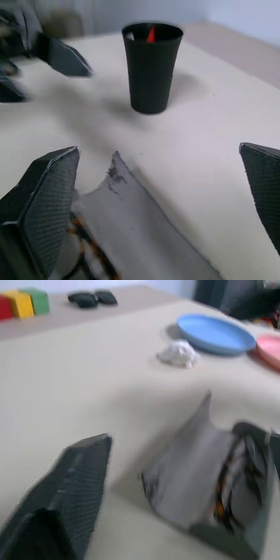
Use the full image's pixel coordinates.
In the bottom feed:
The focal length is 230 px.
From the viewpoint of this photo, the small crumpled white wad at (178, 354) is thirty-nine centimetres away.
The estimated width of the small crumpled white wad at (178, 354) is five centimetres.
